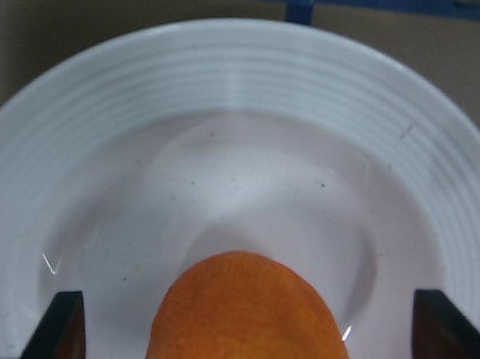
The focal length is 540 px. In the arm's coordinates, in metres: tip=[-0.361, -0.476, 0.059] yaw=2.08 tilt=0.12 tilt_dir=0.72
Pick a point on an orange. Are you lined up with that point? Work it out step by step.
Orange: pixel (240, 323)
Going straight down, the gripper lands at: (235, 259)
Error right in the picture ≈ -0.001 m
Error up in the picture ≈ -0.010 m
Picture right, in the arm's axes = (cos(yaw), sin(yaw)) = (cos(2.08), sin(2.08)) = (-0.487, 0.873)
Picture up, in the arm's axes = (-sin(yaw), cos(yaw)) = (-0.873, -0.487)
Move = error right · picture right + error up · picture up = -0.001 · (-0.487, 0.873) + (-0.010) · (-0.873, -0.487) = (0.009, 0.004) m
Goal = tip + move = (-0.361, -0.476) + (0.009, 0.004) = (-0.352, -0.472) m
Length of the move = √(0.009² + 0.004²) = 0.010 m
Lined up (within 0.02 m)? 0.010 < 0.02, so yes
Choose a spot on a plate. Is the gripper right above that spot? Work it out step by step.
Plate: pixel (181, 144)
Going straight down, the gripper lands at: (235, 259)
Error right in the picture ≈ -0.018 m
Error up in the picture ≈ 0.038 m
Picture right, in the arm's axes = (cos(yaw), sin(yaw)) = (cos(2.08), sin(2.08)) = (-0.487, 0.873)
Picture up, in the arm's axes = (-sin(yaw), cos(yaw)) = (-0.873, -0.487)
Move = error right · picture right + error up · picture up = -0.018 · (-0.487, 0.873) + 0.038 · (-0.873, -0.487) = (-0.024, -0.034) m
Goal = tip + move = (-0.361, -0.476) + (-0.024, -0.034) = (-0.385, -0.510) m
Length of the move = √((-0.024)² + (-0.034)²) = 0.042 m
Lined up (within 0.02 m)? 0.042 ≥ 0.02, so no
